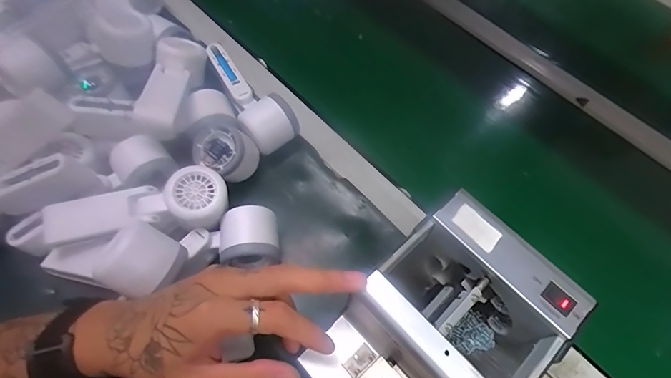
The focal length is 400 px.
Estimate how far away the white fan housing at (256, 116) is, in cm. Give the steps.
Endpoints: (213, 43), (284, 145)
Real size: about 15.2 cm
Size in the image = sqrt((284 - 213)^2 + (145 - 43)^2) = 124 px
Distance = focal length * real size / size in the image = 400 * 15.2 / 124 = 49.0 cm
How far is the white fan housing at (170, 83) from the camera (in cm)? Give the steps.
Endpoints: (188, 39), (155, 127)
Real size: about 10.6 cm
Size in the image = sqrt((188 - 155)^2 + (127 - 39)^2) = 94 px
Distance = focal length * real size / size in the image = 400 * 10.6 / 94 = 45.1 cm
